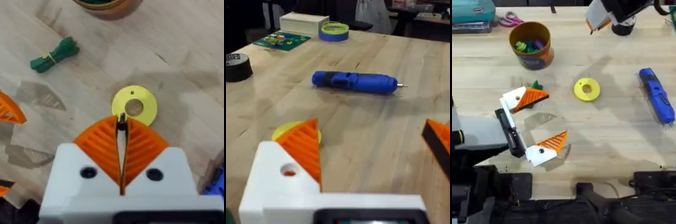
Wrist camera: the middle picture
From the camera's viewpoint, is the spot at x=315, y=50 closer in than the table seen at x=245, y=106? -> no
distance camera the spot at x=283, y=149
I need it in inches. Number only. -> 5.8
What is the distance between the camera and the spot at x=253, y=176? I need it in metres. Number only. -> 0.124
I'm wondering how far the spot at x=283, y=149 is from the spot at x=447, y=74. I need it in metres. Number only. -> 0.635
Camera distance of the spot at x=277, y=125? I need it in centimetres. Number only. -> 45.1
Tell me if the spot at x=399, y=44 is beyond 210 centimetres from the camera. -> no
